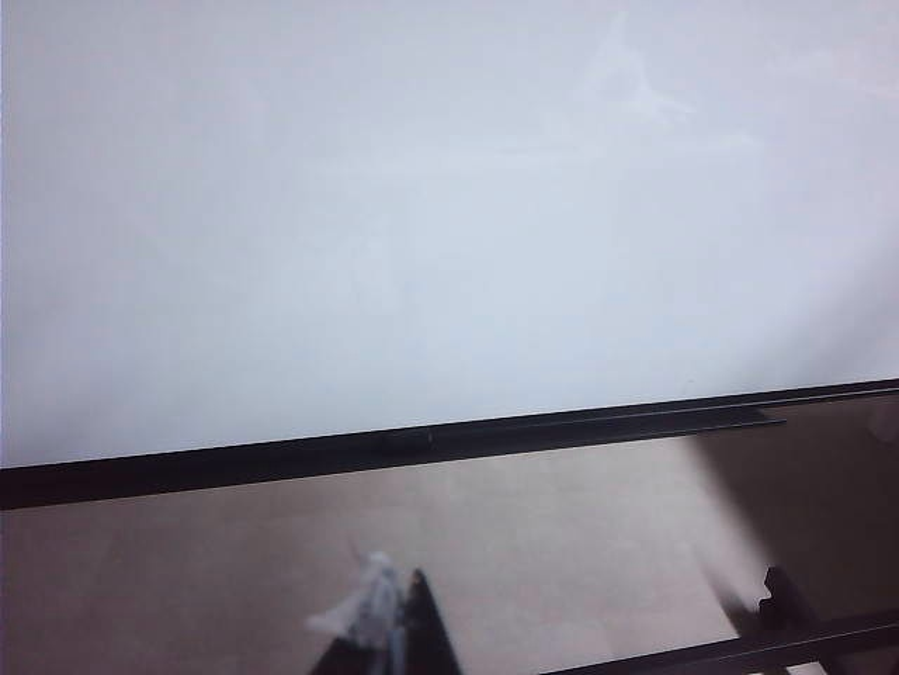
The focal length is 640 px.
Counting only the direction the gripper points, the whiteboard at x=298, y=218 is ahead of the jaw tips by 11.9 inches.
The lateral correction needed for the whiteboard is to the left.
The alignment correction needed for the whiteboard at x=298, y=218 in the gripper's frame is 3.6 inches to the left and 1.7 inches down.
